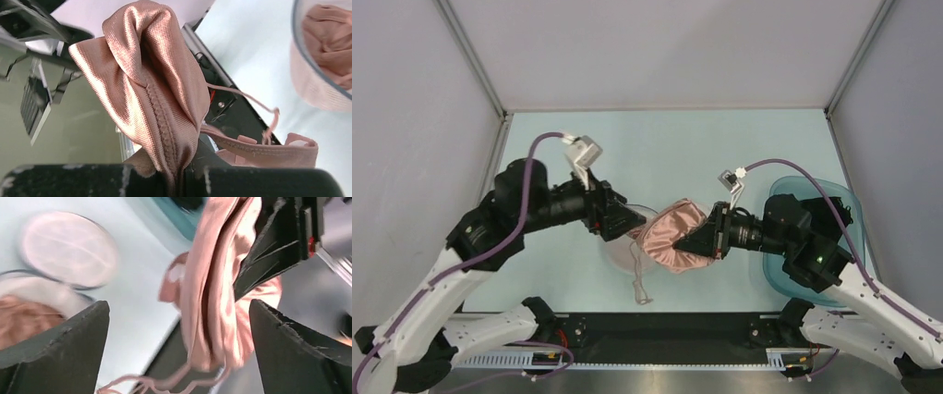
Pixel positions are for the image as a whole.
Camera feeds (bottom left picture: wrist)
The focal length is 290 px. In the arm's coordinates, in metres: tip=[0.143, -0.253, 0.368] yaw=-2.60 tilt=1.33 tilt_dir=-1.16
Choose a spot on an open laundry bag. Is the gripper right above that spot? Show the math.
Open laundry bag: at (70, 248)
Going straight down, the gripper lands at: (79, 366)
Offset right in the picture ≈ -0.043 m
Offset up in the picture ≈ 0.193 m
Picture right, in the arm's axes = (cos(yaw), sin(yaw)) = (cos(-2.60), sin(-2.60)) = (-0.857, -0.516)
Picture up, in the arm's axes = (-sin(yaw), cos(yaw)) = (0.516, -0.857)
Move = offset right × picture right + offset up × picture up = -0.043 × (-0.857, -0.516) + 0.193 × (0.516, -0.857) = (0.136, -0.143) m
New position = tip + move = (0.143, -0.253) + (0.136, -0.143) = (0.279, -0.396) m
Distance to move = √(0.136² + (-0.143)²) = 0.197 m
Lined up (within 0.02 m)? 0.197 ≥ 0.02, so no
